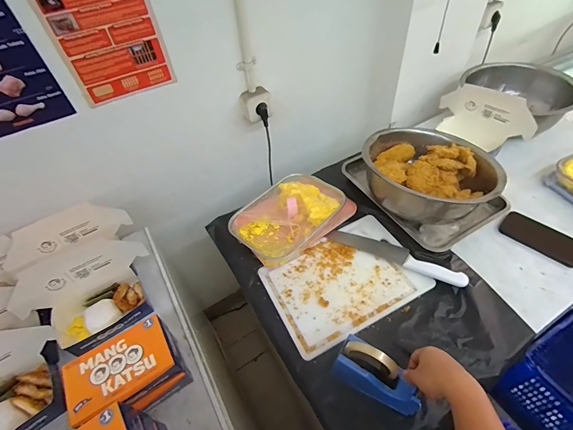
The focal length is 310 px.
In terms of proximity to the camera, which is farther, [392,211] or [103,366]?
[392,211]

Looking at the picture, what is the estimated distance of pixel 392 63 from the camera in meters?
1.125

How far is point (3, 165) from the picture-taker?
28.75 inches

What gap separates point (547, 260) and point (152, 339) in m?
0.896

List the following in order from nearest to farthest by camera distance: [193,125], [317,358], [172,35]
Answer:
1. [317,358]
2. [172,35]
3. [193,125]

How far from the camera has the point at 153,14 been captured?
2.208ft

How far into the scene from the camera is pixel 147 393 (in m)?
0.564

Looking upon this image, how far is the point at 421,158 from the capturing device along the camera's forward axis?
0.848 m

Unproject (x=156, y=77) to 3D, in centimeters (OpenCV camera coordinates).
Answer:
(-31.5, -33.2, 76.1)

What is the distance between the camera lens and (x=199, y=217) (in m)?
1.161

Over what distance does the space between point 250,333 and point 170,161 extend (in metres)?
0.941

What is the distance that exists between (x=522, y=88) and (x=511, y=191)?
431 millimetres

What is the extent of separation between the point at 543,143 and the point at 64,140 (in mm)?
1368

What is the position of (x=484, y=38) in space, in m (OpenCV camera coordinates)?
(0.771, -0.689, 1.225)

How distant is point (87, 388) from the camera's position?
0.530 meters

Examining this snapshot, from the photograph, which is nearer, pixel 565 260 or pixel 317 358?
pixel 317 358

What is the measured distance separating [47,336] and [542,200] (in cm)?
123.6

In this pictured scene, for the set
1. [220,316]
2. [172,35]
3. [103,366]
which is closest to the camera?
[103,366]

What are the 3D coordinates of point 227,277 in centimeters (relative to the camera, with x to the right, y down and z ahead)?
(-27.5, 29.2, 145.9)

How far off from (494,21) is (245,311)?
163.8 centimetres

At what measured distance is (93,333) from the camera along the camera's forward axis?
2.187 ft

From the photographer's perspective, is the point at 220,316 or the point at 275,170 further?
the point at 220,316

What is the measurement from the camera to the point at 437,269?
0.722 metres
